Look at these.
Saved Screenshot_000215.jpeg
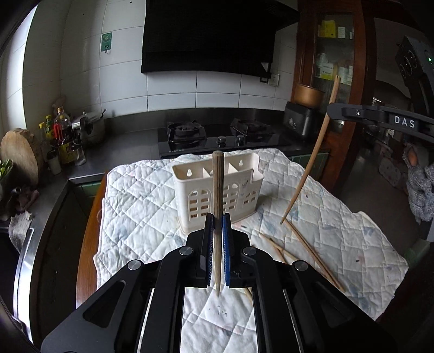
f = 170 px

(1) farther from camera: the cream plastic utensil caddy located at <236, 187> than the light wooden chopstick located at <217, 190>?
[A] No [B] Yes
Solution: B
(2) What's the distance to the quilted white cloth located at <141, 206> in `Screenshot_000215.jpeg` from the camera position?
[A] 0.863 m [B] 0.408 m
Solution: B
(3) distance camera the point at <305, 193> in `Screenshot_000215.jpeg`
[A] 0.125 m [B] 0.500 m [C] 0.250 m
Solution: B
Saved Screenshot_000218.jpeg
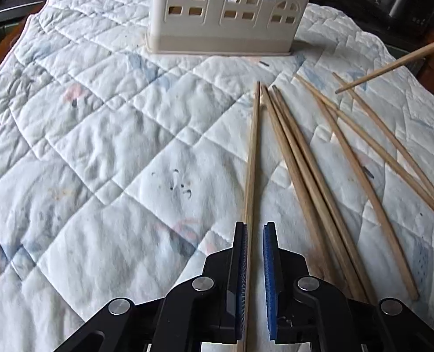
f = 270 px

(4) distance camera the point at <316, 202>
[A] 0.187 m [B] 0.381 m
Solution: A
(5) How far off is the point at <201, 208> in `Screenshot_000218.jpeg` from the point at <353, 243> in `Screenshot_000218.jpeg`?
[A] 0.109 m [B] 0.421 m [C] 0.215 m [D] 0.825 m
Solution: A
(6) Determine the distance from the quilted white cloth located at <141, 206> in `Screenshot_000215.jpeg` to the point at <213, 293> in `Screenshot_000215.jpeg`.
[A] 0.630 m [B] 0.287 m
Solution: B
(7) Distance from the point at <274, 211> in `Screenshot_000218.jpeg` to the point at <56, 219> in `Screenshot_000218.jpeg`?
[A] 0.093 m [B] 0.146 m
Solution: B
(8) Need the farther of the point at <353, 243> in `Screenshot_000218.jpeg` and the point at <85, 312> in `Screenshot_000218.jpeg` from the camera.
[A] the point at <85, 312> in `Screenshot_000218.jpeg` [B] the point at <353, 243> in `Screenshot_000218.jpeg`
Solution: B
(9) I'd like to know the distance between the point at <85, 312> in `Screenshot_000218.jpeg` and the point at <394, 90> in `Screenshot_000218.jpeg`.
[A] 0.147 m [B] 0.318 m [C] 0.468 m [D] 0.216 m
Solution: C
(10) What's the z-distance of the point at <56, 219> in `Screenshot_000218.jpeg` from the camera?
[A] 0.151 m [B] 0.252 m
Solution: A
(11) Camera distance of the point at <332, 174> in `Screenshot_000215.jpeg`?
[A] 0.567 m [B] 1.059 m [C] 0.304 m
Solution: B
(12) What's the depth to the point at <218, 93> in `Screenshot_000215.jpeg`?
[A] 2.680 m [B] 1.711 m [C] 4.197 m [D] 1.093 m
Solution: D
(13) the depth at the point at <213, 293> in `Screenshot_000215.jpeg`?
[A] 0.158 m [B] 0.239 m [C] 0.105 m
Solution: B
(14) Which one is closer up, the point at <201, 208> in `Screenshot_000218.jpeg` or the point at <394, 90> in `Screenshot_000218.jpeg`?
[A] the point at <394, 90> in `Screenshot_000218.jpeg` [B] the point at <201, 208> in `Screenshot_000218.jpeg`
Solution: B
